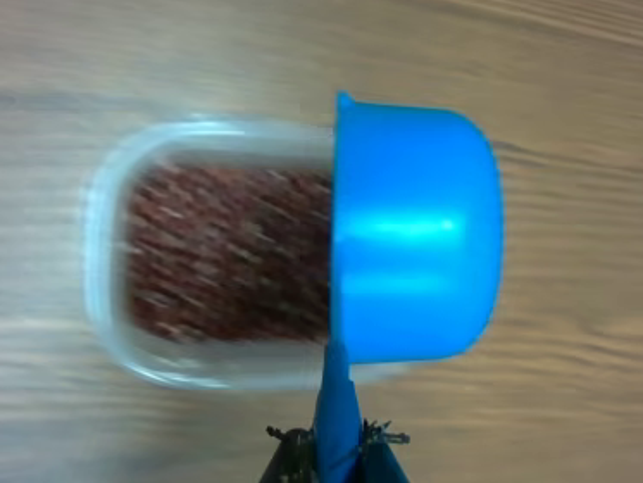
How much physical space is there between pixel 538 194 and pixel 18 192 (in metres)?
0.313

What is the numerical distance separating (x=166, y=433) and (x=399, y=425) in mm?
139

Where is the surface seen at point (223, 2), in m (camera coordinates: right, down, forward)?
(-0.054, -0.133, 0.319)

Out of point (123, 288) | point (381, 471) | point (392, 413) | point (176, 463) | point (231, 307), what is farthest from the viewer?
point (392, 413)

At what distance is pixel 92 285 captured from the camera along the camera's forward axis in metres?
0.297

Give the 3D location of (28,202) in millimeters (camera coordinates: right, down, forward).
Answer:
(-148, -19, 291)

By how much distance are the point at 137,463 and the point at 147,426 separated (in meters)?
0.020

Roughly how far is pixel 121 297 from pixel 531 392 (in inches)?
10.68

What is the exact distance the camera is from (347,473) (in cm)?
7.6

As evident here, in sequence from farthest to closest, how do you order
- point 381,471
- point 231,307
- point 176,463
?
point 176,463 → point 231,307 → point 381,471

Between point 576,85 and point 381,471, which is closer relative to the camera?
point 381,471

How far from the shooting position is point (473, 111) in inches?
14.23

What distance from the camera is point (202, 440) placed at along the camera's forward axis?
313 millimetres

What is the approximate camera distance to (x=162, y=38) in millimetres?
309

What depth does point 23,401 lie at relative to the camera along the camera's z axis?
0.289 metres

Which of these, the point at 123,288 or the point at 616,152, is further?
the point at 616,152

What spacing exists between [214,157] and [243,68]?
8.3 centimetres

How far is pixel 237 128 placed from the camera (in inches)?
9.77

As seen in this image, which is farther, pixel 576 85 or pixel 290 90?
pixel 576 85

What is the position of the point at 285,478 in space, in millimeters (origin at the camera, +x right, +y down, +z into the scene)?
(-5, 31, 72)

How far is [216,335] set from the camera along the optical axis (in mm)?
286

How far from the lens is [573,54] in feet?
1.258

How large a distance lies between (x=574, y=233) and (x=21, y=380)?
351mm
